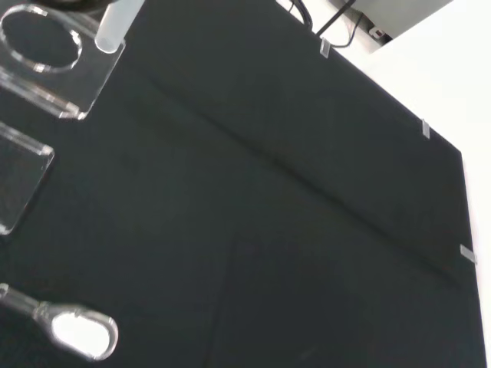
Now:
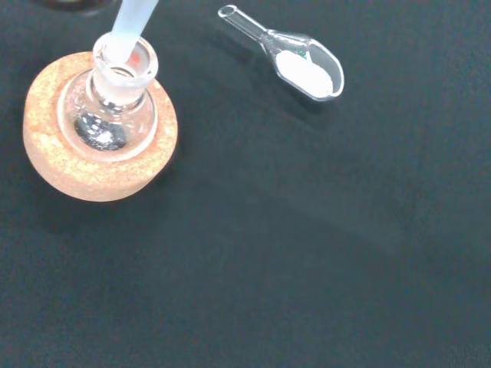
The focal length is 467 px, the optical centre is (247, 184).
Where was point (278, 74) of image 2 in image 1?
[55, 338]
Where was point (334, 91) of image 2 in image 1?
[110, 347]
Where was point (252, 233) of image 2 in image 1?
out of view
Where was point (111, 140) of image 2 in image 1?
out of view
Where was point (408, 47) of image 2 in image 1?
[199, 277]
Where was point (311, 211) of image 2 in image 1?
out of view
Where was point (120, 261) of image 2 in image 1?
out of view
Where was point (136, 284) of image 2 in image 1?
out of view
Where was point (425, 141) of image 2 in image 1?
out of view
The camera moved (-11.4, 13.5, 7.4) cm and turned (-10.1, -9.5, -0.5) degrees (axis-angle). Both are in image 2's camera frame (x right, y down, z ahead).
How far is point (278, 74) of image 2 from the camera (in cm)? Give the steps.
Match in image 1: (55, 338)
Lens distortion: small
With the camera's turn undone = (55, 338) rotated by (10.1, 9.5, 0.5) degrees = (145, 244)
Disparity in y = 244 − 74 = 170 px
Pixels from centre = 244 − 184 = 60 px
Depth = (focal length × move down − pixels from centre × move ahead) ÷ disparity = (467 × 13.5 − 60 × 7.4) ÷ 170 = (6304.5 − 444) ÷ 170 = 5860.5 ÷ 170 = 34.5 cm
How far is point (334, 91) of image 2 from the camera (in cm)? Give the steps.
Match in image 1: (110, 347)
Lens distortion: small
With the camera's turn undone = (110, 347) rotated by (10.1, 9.5, 0.5) degrees = (194, 254)
Disparity in y = 254 − 91 = 163 px
Pixels from centre = 254 − 184 = 70 px
Depth = (focal length × move down − pixels from centre × move ahead) ÷ disparity = (467 × 13.5 − 70 × 7.4) ÷ 163 = (6304.5 − 518) ÷ 163 = 5786.5 ÷ 163 = 35.5 cm
